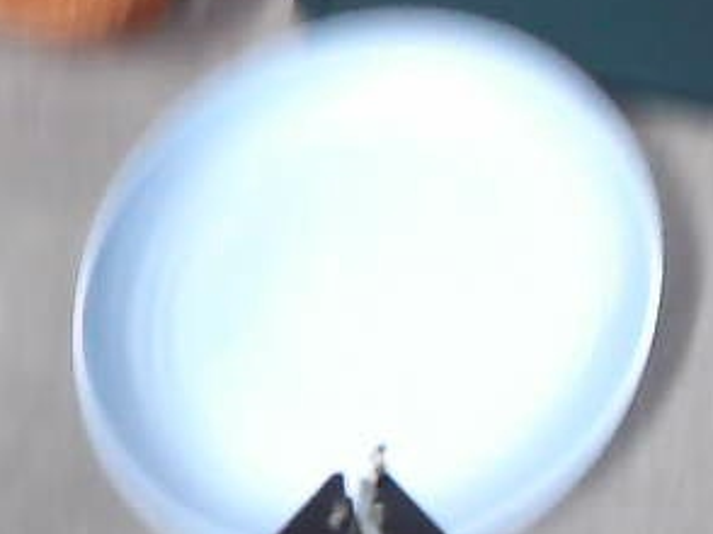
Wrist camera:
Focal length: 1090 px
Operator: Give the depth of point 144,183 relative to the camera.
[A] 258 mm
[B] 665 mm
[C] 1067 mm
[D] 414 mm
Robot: [D]
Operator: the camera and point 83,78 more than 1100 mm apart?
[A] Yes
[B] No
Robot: [B]
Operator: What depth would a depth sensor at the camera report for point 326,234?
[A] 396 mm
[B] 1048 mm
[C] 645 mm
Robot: [A]
